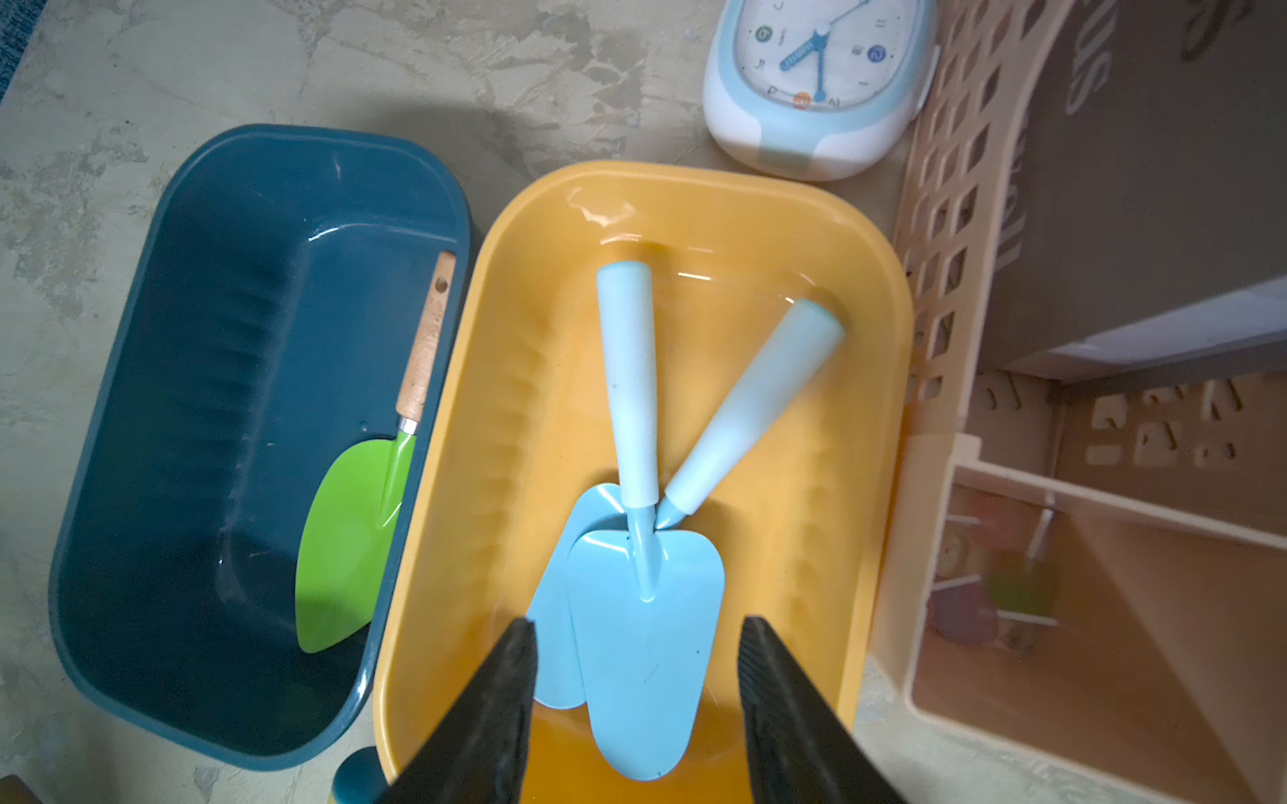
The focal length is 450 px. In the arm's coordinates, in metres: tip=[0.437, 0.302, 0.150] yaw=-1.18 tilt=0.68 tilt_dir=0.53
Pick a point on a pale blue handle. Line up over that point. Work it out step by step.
Pale blue handle: pixel (806, 336)
Spot straight below the gripper: (665, 574)
Error right in the picture ≈ 0.061 m
Error up in the picture ≈ 0.094 m
Picture right, in the arm's axes = (cos(yaw), sin(yaw)) = (cos(-1.18), sin(-1.18)) = (0.381, -0.925)
Picture up, in the arm's axes = (-sin(yaw), cos(yaw)) = (0.925, 0.381)
Move = error right · picture right + error up · picture up = 0.061 · (0.381, -0.925) + 0.094 · (0.925, 0.381) = (0.110, -0.021) m
New position = tip + move = (0.437, 0.302) + (0.110, -0.021) = (0.547, 0.281) m
Distance to move = √(0.110² + (-0.021)²) = 0.112 m
Lined up already (within 0.02 m)? 0.112 ≥ 0.02, so no
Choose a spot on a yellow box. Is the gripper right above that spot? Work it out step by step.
Yellow box: pixel (744, 244)
Spot straight below the gripper: (665, 574)
Error right in the picture ≈ 0.038 m
Error up in the picture ≈ 0.137 m
Picture right, in the arm's axes = (cos(yaw), sin(yaw)) = (cos(-1.18), sin(-1.18)) = (0.381, -0.925)
Picture up, in the arm's axes = (-sin(yaw), cos(yaw)) = (0.925, 0.381)
Move = error right · picture right + error up · picture up = 0.038 · (0.381, -0.925) + 0.137 · (0.925, 0.381) = (0.141, 0.017) m
New position = tip + move = (0.437, 0.302) + (0.141, 0.017) = (0.578, 0.319) m
Distance to move = √(0.141² + 0.017²) = 0.142 m
Lined up (within 0.02 m)? 0.142 ≥ 0.02, so no
